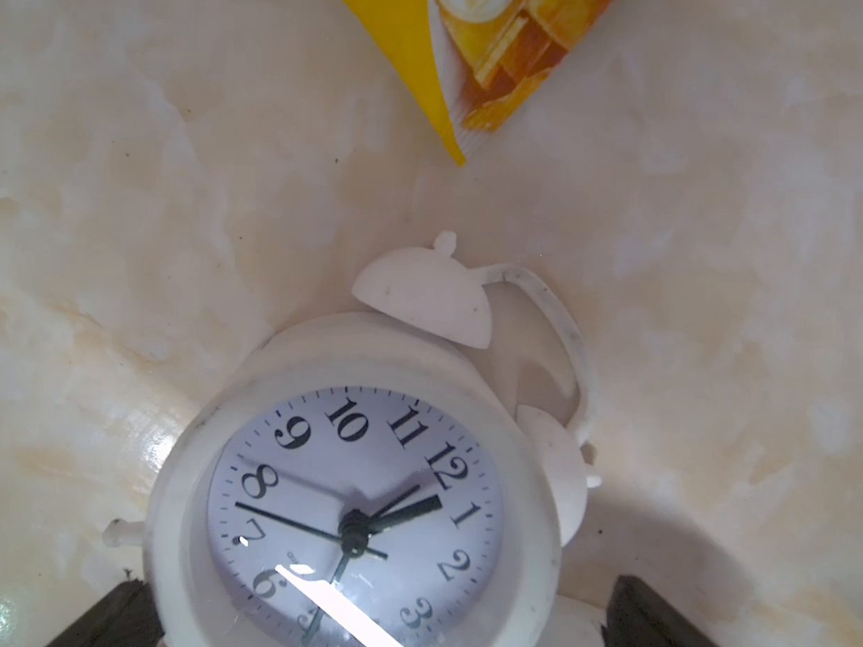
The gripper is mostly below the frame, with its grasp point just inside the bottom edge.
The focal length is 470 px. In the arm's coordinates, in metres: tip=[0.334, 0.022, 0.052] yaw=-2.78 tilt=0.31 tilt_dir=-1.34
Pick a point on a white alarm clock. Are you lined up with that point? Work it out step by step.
White alarm clock: pixel (361, 523)
Where the gripper would land: (372, 581)
Offset right in the image ≈ -0.002 m
Offset up in the image ≈ 0.014 m
Image right, in the arm's axes = (cos(yaw), sin(yaw)) = (cos(-2.78), sin(-2.78)) = (-0.935, -0.354)
Image up, in the arm's axes = (-sin(yaw), cos(yaw)) = (0.354, -0.935)
Move = offset right · image right + offset up · image up = -0.002 · (-0.935, -0.354) + 0.014 · (0.354, -0.935) = (0.007, -0.012) m
Target = tip + move = (0.334, 0.022) + (0.007, -0.012) = (0.341, 0.010) m
Distance to move = √(0.007² + (-0.012)²) = 0.014 m
Lined up (within 0.02 m)? 0.014 < 0.02, so yes
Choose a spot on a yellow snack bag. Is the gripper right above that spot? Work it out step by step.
Yellow snack bag: pixel (473, 11)
Where the gripper would land: (372, 581)
Offset right in the image ≈ 0.020 m
Offset up in the image ≈ 0.110 m
Image right, in the arm's axes = (cos(yaw), sin(yaw)) = (cos(-2.78), sin(-2.78)) = (-0.935, -0.354)
Image up, in the arm's axes = (-sin(yaw), cos(yaw)) = (0.354, -0.935)
Move = offset right · image right + offset up · image up = 0.020 · (-0.935, -0.354) + 0.110 · (0.354, -0.935) = (0.020, -0.110) m
Target = tip + move = (0.334, 0.022) + (0.020, -0.110) = (0.354, -0.088) m
Distance to move = √(0.020² + (-0.110)²) = 0.112 m
Lined up (within 0.02 m)? 0.112 ≥ 0.02, so no
